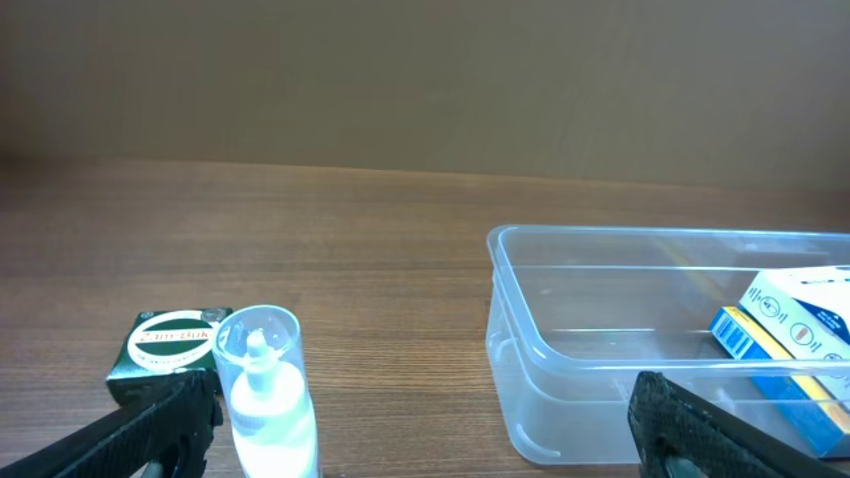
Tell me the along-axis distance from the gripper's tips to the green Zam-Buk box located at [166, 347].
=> 15.0 cm forward.
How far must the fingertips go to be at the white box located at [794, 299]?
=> Something like 33.3 cm.
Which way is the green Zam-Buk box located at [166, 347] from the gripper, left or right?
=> I'd say left.
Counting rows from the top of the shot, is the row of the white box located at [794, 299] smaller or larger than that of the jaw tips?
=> The row number is smaller for the white box located at [794, 299].
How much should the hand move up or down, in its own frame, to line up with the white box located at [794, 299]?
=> The gripper should go 9.8 cm down.
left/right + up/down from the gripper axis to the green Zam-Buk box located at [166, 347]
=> Go 17.0 cm left and 11.4 cm down.
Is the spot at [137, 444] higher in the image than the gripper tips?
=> No.
